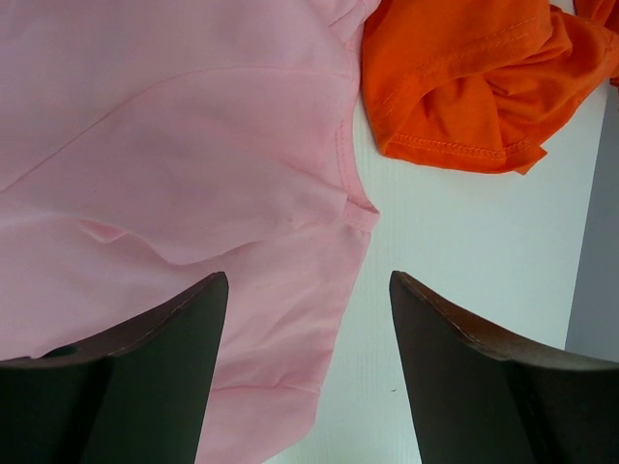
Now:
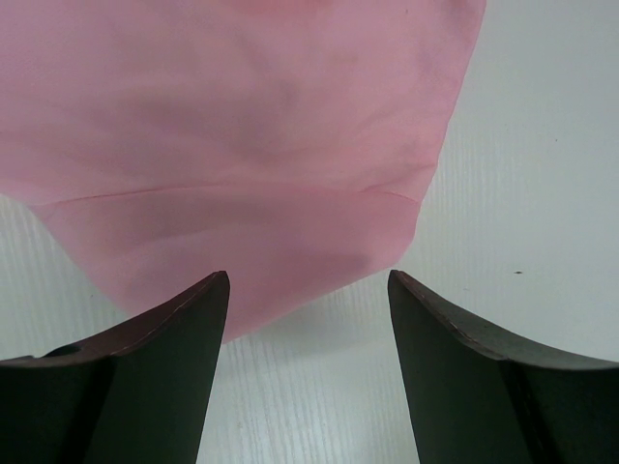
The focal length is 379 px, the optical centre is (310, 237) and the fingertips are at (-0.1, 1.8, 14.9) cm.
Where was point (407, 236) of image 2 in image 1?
[309, 422]
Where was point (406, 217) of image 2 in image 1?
[308, 408]
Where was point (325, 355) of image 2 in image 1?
out of view
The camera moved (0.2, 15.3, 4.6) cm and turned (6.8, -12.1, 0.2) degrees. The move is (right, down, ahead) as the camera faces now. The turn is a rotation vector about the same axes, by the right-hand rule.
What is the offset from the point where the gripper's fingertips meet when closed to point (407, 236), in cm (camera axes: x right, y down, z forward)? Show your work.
In image 1: (309, 422)
Lens distortion: small
Without the rotation = (309, 422) rotated by (-6.8, 12.1, -0.2) degrees = (394, 487)
Parallax in y = 487 - 236 = 251 px
Pixels from centre = 487 - 237 = 250 px
Depth = (focal length * move down - pixels from centre * move ahead) / parallax = (379 * 15.3 - 250 * 4.6) / 251 = (5798.7 - 1150) / 251 = 4648.7 / 251 = 18.5 cm
Right of the camera = (x - centre x) * depth / focal length = (407 - 310) * 18.5 / 379 = 4.7 cm
Down from the camera = (y - centre y) * depth / focal length = (236 - 237) * 18.5 / 379 = 0.0 cm
From the fingertips = (right, down, depth) - fingertips = (4.7, 0.0, 18.5) - (-0.1, 1.8, 14.9) = (4.8, -1.8, 3.6) cm
Would closing now pinch that exact spot? no
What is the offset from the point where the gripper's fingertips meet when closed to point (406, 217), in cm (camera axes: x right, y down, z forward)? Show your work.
In image 1: (308, 408)
Lens distortion: small
Without the rotation = (308, 408) rotated by (-6.8, 12.1, -0.2) degrees = (393, 470)
Parallax in y = 470 - 217 = 253 px
Pixels from centre = 470 - 237 = 233 px
Depth = (focal length * move down - pixels from centre * move ahead) / parallax = (379 * 15.3 - 233 * 4.6) / 253 = (5798.7 - 1071.8) / 253 = 4726.9 / 253 = 18.7 cm
Right of the camera = (x - centre x) * depth / focal length = (406 - 310) * 18.7 / 379 = 4.7 cm
Down from the camera = (y - centre y) * depth / focal length = (217 - 237) * 18.7 / 379 = -1.0 cm
From the fingertips = (right, down, depth) - fingertips = (4.7, -1.0, 18.7) - (-0.1, 1.8, 14.9) = (4.8, -2.8, 3.8) cm
Would closing now pinch that exact spot? no
